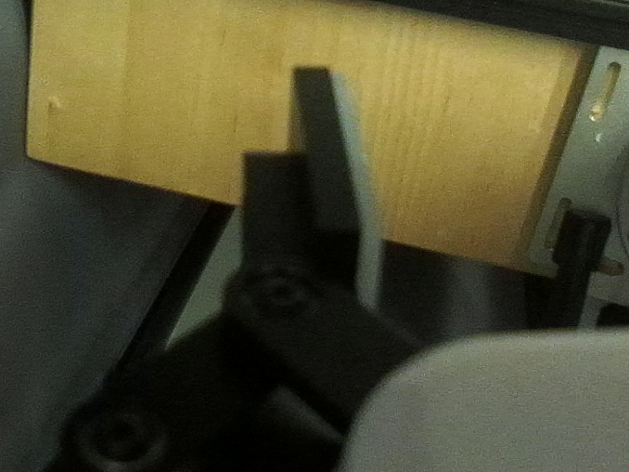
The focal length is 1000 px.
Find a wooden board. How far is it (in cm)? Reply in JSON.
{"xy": [170, 44], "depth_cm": 54.5}
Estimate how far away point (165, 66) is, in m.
0.550
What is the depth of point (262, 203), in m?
0.126
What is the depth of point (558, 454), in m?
0.072
